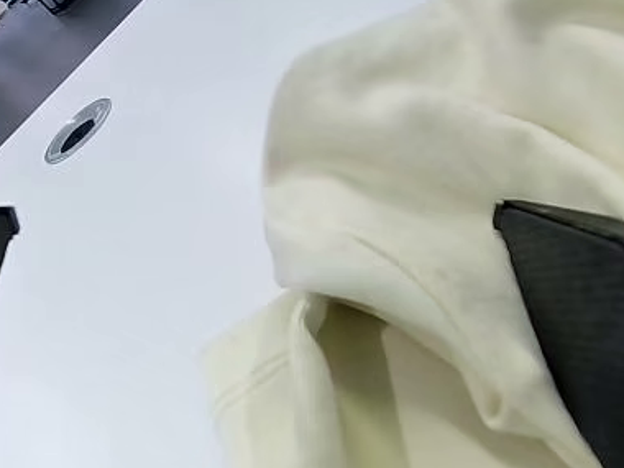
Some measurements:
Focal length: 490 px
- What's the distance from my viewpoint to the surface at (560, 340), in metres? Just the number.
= 0.076
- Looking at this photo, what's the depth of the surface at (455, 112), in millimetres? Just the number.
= 102
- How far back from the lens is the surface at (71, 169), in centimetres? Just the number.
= 34.7
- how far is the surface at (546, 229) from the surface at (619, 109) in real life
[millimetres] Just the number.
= 44
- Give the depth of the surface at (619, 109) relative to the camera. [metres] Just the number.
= 0.103
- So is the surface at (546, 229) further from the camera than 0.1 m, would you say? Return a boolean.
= false
